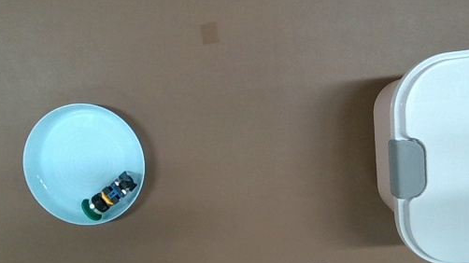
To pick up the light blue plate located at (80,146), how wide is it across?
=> That'd be about 7.3 inches.
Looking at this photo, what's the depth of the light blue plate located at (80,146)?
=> Somewhere near 21.7 inches.
